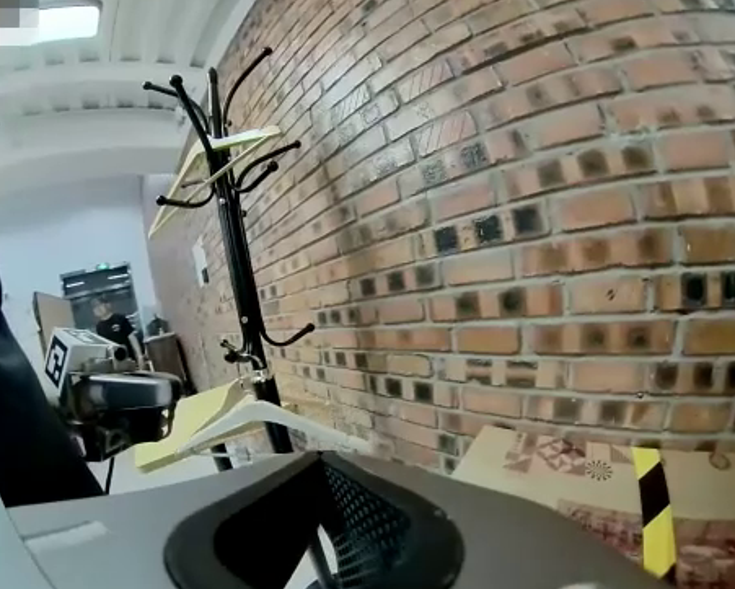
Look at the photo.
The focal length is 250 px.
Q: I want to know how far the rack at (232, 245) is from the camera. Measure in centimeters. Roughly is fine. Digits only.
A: 45
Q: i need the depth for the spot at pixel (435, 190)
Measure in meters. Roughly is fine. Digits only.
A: 0.45
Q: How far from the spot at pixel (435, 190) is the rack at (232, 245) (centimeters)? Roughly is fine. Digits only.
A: 41
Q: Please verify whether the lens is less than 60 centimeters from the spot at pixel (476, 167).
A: yes
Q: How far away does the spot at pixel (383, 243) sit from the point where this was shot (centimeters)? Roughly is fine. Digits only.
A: 54
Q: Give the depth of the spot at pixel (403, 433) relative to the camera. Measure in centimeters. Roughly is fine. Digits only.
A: 56
